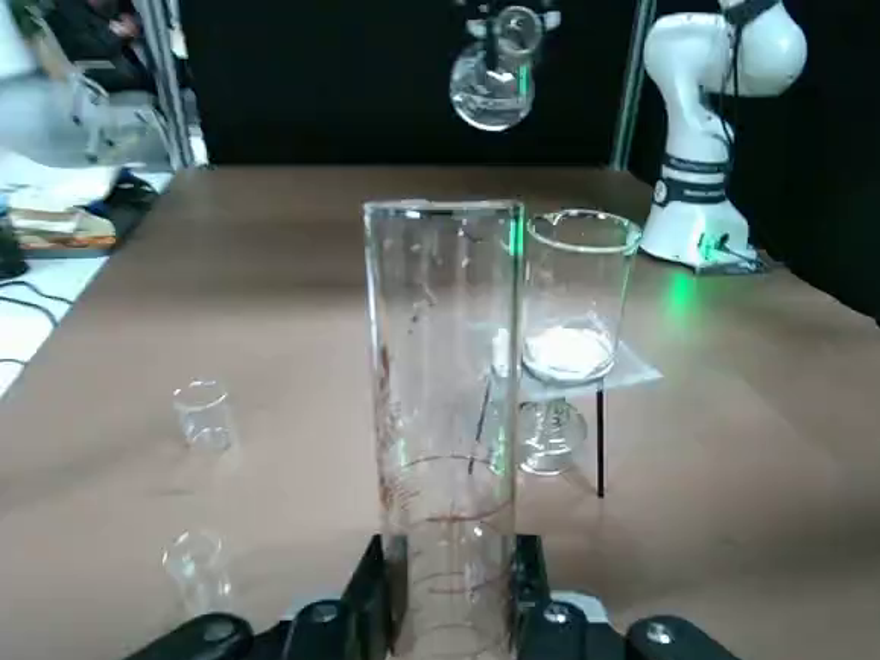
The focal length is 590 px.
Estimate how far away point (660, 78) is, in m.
0.992
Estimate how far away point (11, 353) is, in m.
0.711
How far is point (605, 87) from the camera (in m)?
1.558
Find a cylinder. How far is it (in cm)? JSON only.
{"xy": [444, 259], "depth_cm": 11.2}
